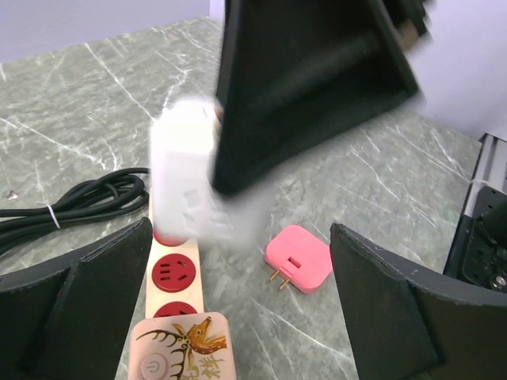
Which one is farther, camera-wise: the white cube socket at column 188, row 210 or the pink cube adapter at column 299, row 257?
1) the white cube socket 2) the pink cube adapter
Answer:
2
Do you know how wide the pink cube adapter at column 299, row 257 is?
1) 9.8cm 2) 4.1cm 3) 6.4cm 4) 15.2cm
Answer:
3
